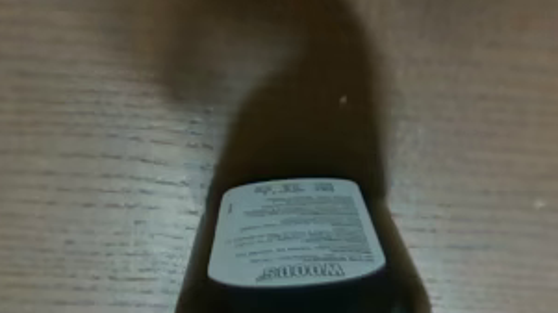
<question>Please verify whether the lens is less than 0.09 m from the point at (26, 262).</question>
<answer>no</answer>
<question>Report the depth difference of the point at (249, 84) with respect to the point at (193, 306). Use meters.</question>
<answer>0.051 m</answer>
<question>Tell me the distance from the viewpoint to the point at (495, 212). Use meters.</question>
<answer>0.173 m</answer>
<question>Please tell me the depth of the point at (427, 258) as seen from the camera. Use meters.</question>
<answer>0.177 m</answer>
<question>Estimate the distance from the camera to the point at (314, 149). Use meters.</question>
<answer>0.167 m</answer>
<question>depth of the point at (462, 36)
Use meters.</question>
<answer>0.158 m</answer>
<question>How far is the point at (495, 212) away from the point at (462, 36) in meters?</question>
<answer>0.051 m</answer>
